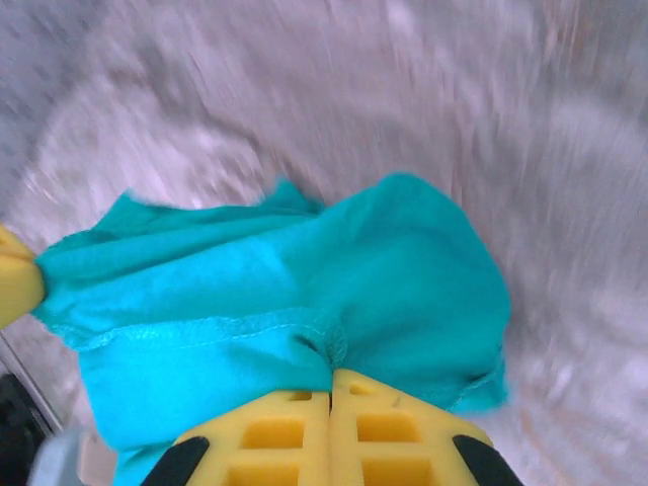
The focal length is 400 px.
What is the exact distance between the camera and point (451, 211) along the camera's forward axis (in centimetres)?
16.0

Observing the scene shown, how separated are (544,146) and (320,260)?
17.5 centimetres

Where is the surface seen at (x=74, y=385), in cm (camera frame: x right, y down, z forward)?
(-24.7, 14.0, 38.6)

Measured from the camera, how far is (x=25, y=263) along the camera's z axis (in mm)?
119

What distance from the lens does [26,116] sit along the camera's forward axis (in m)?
0.524

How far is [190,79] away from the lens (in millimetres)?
396

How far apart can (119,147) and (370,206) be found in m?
0.392

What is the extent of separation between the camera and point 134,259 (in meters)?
0.128

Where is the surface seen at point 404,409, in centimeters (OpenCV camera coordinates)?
(1.4, 3.0, 7.2)

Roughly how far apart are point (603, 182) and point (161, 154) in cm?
36.8

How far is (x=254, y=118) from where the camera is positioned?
1.120 feet

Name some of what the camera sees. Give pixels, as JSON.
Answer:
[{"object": "t-shirt", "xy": [304, 293]}]

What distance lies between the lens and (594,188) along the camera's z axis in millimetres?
209

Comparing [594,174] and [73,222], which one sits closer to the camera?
[594,174]

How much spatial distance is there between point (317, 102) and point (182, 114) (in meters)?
0.158

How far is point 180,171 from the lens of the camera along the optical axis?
374 mm

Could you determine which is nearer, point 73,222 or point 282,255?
point 282,255
